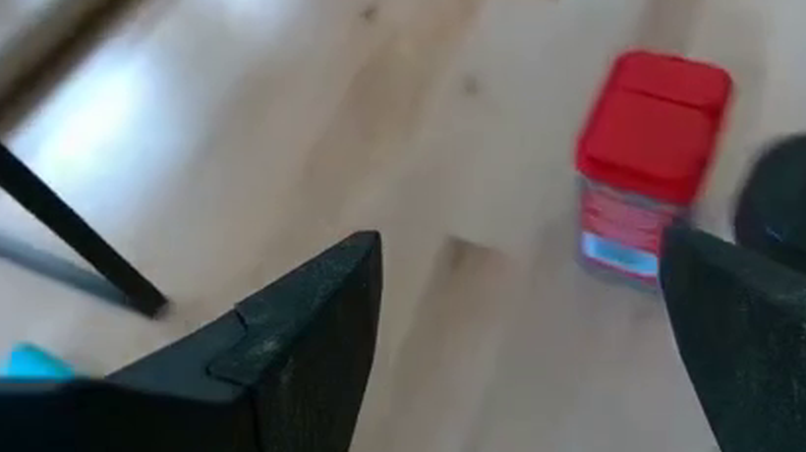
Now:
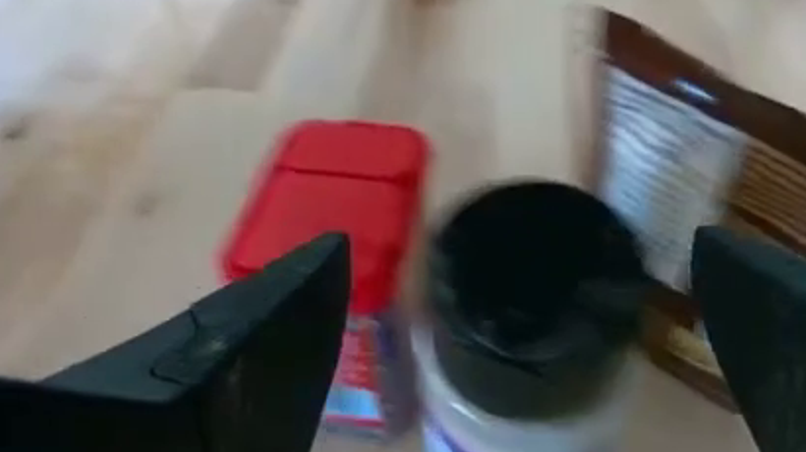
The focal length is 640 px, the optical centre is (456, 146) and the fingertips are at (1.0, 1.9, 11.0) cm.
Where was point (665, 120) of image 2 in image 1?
out of view
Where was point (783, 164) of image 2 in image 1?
out of view
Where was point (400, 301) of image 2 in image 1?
[702, 197]
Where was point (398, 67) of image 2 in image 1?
out of view
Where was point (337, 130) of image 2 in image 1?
[659, 62]
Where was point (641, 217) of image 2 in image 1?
out of view
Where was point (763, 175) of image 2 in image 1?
out of view
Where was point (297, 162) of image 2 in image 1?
[627, 83]
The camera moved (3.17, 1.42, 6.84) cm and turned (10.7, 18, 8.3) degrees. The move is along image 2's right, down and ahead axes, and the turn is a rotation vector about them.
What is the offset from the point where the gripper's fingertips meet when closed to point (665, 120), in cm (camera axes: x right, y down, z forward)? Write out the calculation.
Match in image 1: out of view, so can't triangulate
Depth by eye ≈ 16.9 cm
Right of the camera = (x - centre x) * depth / focal length = (665 - 456) * 16.9 / 640 = 5.5 cm
Down from the camera = (y - centre y) * depth / focal length = (120 - 146) * 16.9 / 640 = -0.7 cm
Offset = (right, down, depth) - fingertips = (5.5, -0.7, 16.9) - (1.0, 1.9, 11.0) = (4.5, -2.6, 5.9) cm
Is that point where the fingertips would close? no
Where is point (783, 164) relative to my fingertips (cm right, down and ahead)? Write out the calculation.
Match in image 1: out of view, so can't triangulate
Depth by eye ≈ 14.7 cm
Right of the camera = (x - centre x) * depth / focal length = (783 - 456) * 14.7 / 640 = 7.5 cm
Down from the camera = (y - centre y) * depth / focal length = (164 - 146) * 14.7 / 640 = 0.4 cm
Offset = (right, down, depth) - fingertips = (7.5, 0.4, 14.7) - (1.0, 1.9, 11.0) = (6.5, -1.5, 3.7) cm
Is that point where the fingertips would close? no
